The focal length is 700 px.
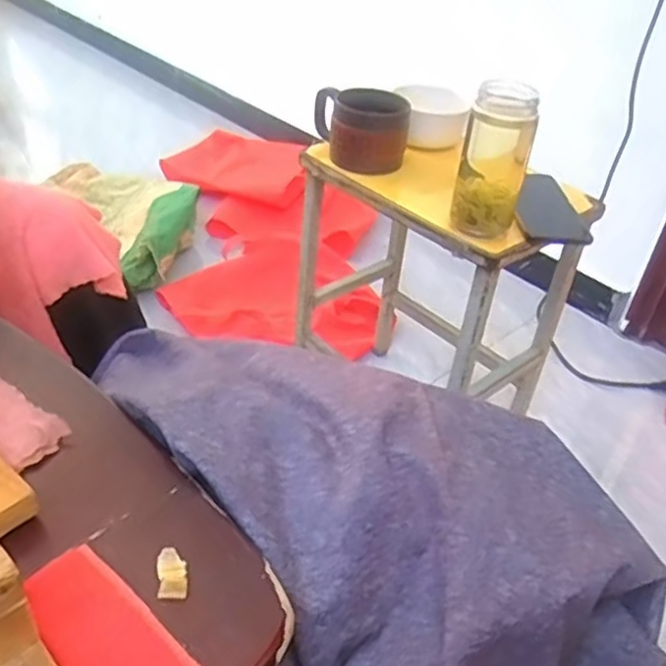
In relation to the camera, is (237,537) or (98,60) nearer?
(237,537)

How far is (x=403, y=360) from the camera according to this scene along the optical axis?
1281mm

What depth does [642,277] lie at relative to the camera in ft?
4.365

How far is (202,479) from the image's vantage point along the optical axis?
464 millimetres

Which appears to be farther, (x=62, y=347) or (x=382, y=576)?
(x=62, y=347)

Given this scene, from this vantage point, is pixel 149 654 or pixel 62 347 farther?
pixel 62 347

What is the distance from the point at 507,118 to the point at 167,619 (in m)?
0.531

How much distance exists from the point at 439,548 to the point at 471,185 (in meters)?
0.406

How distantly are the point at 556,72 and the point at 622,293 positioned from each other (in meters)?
0.456

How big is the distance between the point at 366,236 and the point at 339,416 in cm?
100.2

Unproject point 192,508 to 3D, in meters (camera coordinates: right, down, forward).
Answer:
(-0.090, 0.112, 0.448)

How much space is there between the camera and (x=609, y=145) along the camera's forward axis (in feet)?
4.635

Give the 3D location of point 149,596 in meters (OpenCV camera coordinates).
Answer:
(-0.103, 0.149, 0.396)

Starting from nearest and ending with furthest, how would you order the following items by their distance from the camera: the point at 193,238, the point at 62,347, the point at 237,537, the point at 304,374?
the point at 237,537
the point at 304,374
the point at 62,347
the point at 193,238

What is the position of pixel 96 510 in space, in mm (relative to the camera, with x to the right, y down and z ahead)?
(-149, 112, 444)

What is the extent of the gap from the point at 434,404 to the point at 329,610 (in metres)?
0.186

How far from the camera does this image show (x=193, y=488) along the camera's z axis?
0.463 m

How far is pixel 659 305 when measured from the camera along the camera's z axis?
4.401 ft

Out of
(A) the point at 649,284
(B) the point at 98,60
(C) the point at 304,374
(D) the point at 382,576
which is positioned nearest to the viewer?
(D) the point at 382,576

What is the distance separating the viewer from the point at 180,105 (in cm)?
218.7

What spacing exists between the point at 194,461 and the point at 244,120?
5.465 feet

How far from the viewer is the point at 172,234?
1.347 metres

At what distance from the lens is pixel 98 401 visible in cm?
52.3
